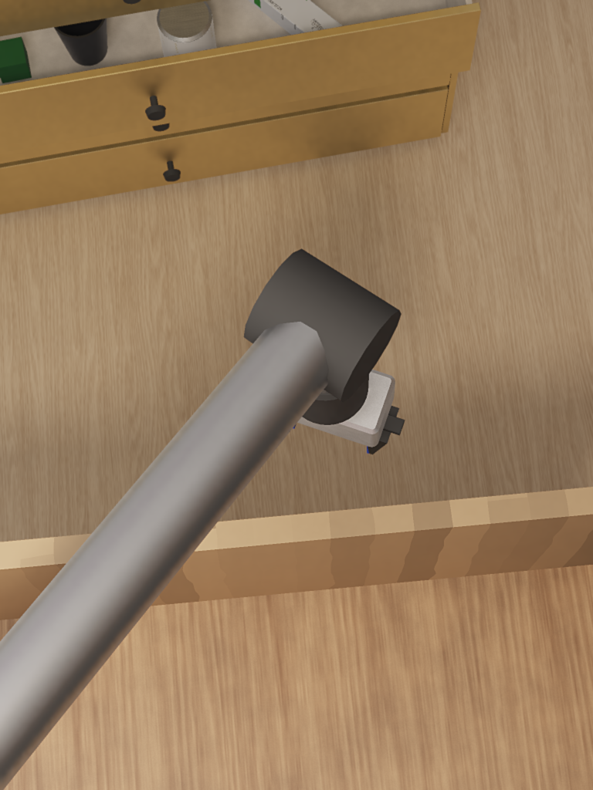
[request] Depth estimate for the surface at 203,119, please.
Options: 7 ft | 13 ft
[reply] 7 ft
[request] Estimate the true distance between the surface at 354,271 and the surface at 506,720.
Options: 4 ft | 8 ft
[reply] 4 ft
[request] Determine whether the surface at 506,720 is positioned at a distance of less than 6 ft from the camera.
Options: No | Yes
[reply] Yes
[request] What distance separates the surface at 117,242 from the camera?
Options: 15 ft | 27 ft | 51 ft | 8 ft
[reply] 8 ft
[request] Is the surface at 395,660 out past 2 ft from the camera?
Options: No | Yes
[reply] Yes
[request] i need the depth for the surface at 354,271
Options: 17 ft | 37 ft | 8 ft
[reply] 8 ft
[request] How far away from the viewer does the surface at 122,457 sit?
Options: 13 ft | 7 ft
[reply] 7 ft
